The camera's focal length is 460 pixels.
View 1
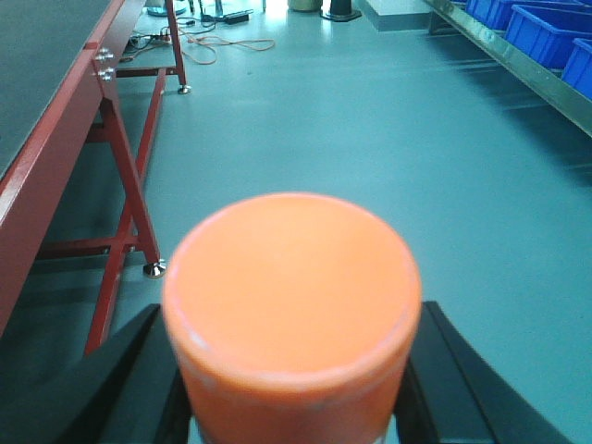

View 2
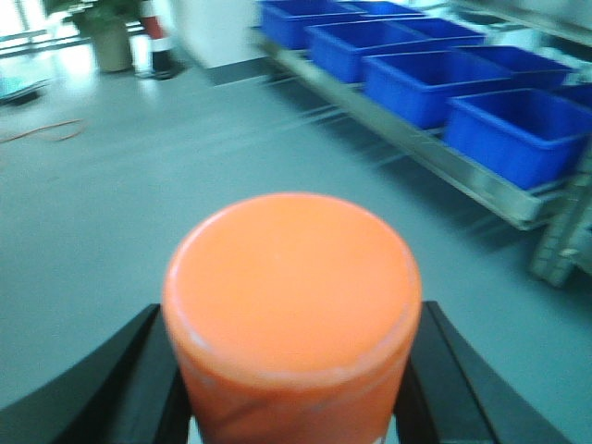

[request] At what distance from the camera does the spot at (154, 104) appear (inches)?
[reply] Close to 107.4 in.
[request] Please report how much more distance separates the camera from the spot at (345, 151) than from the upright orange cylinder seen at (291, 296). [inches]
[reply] Roughly 85.6 in.
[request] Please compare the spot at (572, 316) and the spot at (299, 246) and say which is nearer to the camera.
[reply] That's the spot at (299, 246).
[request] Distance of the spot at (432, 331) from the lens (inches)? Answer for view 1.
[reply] 3.9 in.
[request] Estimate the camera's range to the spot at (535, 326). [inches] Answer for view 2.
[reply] 55.5 in from the camera.
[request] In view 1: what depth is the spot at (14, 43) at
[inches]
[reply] It's roughly 36.6 in from the lens.
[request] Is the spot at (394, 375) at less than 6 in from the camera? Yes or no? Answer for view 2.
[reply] yes
